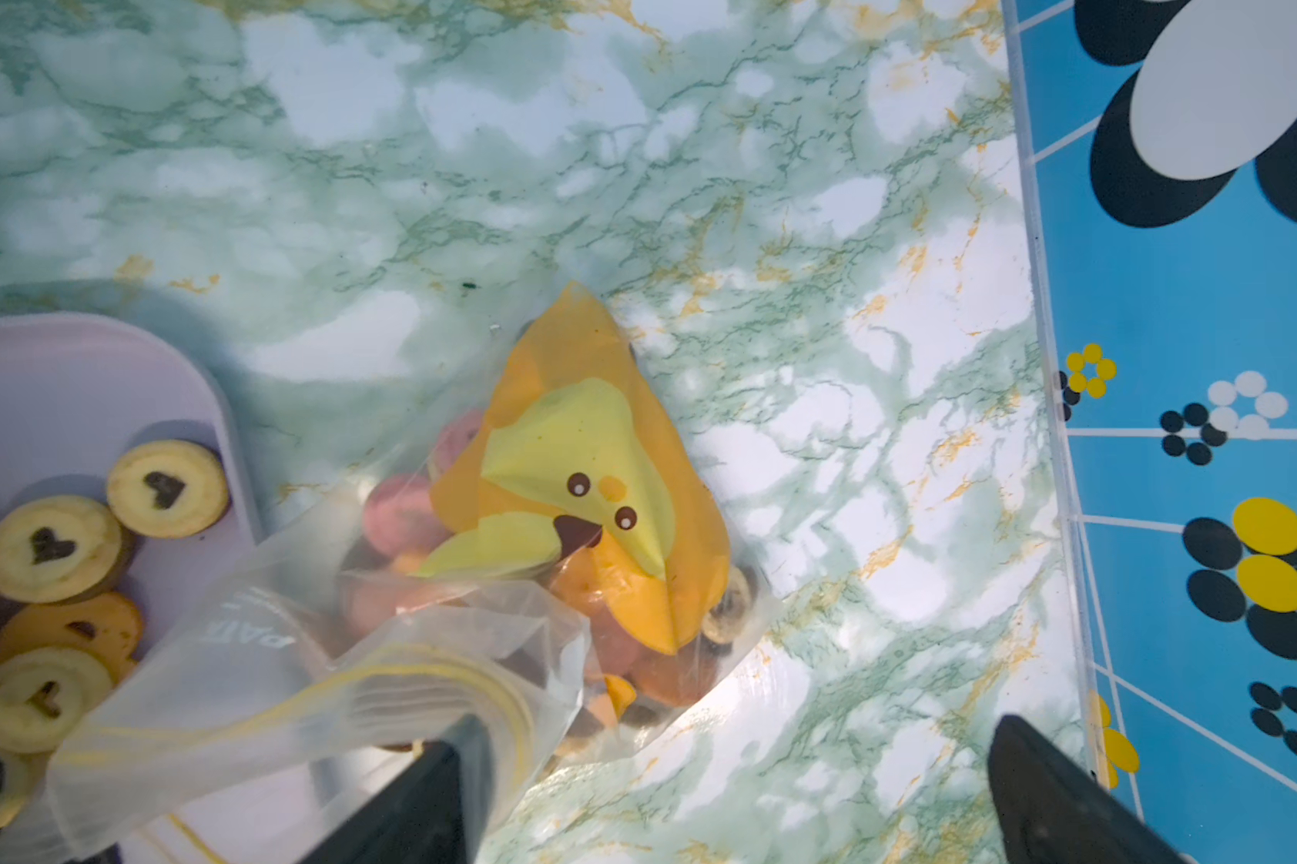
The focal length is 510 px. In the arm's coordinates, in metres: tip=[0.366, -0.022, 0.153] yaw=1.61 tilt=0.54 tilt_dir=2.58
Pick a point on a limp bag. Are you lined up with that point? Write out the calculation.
Limp bag: pixel (500, 553)
Spot straight below the gripper: (643, 597)
Error right in the picture ≈ -0.047 m
Error up in the picture ≈ 0.018 m
Picture right, in the arm's axes = (cos(yaw), sin(yaw)) = (cos(1.61), sin(1.61)) = (-0.039, 0.999)
Picture up, in the arm's axes = (-sin(yaw), cos(yaw)) = (-0.999, -0.039)
Move = error right × picture right + error up × picture up = -0.047 × (-0.039, 0.999) + 0.018 × (-0.999, -0.039) = (-0.016, -0.048) m
New position = tip + move = (0.366, -0.022) + (-0.016, -0.048) = (0.350, -0.070) m
Length of the move = √((-0.016)² + (-0.048)²) = 0.051 m
Lined up (within 0.02 m)? 0.051 ≥ 0.02, so no
